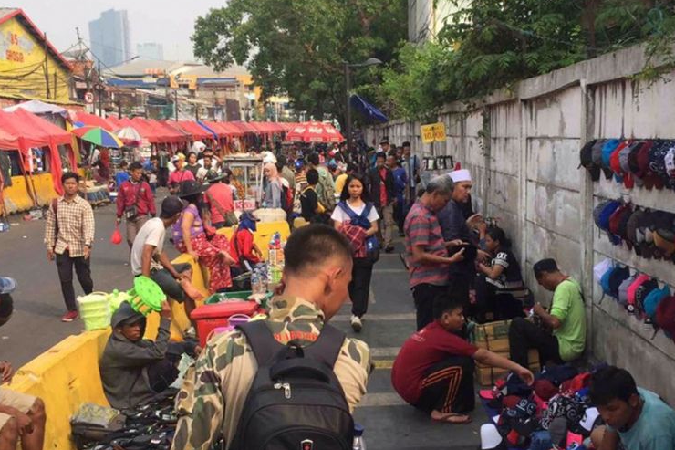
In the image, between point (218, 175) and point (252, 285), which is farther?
point (218, 175)

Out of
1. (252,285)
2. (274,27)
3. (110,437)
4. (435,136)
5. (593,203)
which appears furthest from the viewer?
(274,27)

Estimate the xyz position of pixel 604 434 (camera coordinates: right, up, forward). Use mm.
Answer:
(1586, -1243, 4879)

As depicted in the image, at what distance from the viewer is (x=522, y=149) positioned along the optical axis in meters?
11.0

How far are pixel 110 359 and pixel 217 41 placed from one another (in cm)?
3571

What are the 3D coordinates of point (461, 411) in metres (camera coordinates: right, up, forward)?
(1.09, -1.64, 7.33)

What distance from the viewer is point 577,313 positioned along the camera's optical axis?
25.8 feet

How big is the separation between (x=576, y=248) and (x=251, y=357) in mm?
6373

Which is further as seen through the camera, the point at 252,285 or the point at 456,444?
the point at 252,285

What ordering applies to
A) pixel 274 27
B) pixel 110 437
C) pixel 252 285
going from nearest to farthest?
pixel 110 437, pixel 252 285, pixel 274 27

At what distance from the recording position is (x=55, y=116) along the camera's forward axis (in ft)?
109

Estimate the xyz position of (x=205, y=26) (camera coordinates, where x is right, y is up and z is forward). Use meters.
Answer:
(-6.25, 9.45, 41.11)

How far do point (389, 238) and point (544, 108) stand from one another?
8.35m

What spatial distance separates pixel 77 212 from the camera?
11.1 m

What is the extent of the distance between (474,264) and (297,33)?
29814 mm

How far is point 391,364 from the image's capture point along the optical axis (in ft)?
29.4

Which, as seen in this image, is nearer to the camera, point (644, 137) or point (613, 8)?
point (644, 137)

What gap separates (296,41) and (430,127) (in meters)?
23.2

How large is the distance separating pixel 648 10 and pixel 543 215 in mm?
2611

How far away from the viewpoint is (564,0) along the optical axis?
1059 centimetres

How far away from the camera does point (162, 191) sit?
3873 centimetres

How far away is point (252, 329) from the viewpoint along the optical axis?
2870mm

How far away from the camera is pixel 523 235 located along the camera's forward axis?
440 inches
